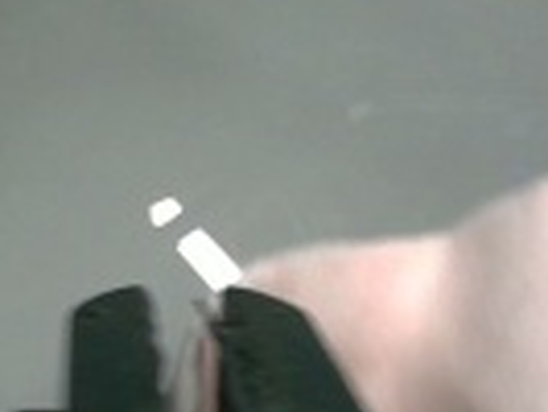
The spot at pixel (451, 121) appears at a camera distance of 0.170 metres.
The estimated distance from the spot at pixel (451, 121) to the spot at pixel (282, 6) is 0.046 metres.
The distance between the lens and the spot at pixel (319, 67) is 0.182 metres.
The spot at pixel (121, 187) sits 0.170 metres from the camera.
